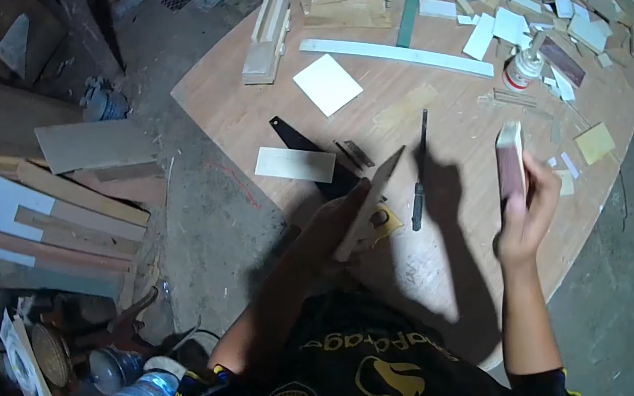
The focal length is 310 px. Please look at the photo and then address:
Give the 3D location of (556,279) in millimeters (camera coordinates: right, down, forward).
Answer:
(634, 226, 630)

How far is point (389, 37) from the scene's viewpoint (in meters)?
0.776

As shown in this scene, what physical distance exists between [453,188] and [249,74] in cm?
59.8

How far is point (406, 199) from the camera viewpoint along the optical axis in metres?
0.712

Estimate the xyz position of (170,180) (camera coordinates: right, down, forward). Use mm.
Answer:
(-845, -94, 1636)

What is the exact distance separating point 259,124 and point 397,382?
2.249 feet

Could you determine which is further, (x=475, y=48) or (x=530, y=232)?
(x=475, y=48)

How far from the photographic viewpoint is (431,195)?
711mm

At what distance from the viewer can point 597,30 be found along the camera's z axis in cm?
66.2

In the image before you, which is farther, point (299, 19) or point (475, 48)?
point (299, 19)

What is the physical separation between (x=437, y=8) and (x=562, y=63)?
1.458ft

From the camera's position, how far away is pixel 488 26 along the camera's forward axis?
726 millimetres

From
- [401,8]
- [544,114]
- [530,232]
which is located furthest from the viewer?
[401,8]

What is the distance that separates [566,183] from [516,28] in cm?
50.8

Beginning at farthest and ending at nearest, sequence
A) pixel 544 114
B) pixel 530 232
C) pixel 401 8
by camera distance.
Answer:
pixel 401 8, pixel 544 114, pixel 530 232

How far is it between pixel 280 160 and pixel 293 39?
36.3 centimetres

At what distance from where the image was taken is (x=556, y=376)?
269 mm

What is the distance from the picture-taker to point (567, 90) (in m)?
0.676

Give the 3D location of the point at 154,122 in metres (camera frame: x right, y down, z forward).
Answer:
(-1.026, -0.457, 1.710)

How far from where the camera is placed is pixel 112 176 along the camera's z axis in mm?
1489

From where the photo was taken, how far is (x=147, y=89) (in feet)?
5.784

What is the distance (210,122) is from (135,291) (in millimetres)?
1286

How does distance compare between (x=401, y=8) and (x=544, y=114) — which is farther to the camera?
(x=401, y=8)
